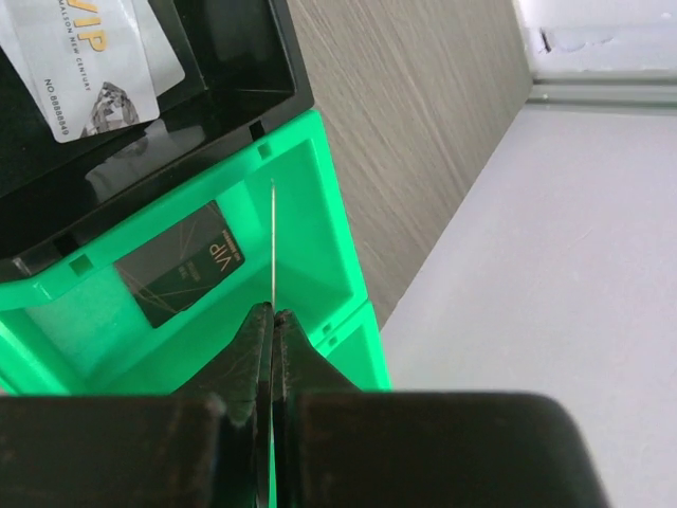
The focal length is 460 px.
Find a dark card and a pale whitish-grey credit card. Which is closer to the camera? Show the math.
Dark card: pixel (180, 265), depth ≈ 27.4 cm
Pale whitish-grey credit card: pixel (71, 41), depth ≈ 20.5 cm
Depths: 20.5 < 27.4
Answer: pale whitish-grey credit card
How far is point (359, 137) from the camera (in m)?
0.34
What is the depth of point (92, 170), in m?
0.20
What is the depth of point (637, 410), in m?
0.32
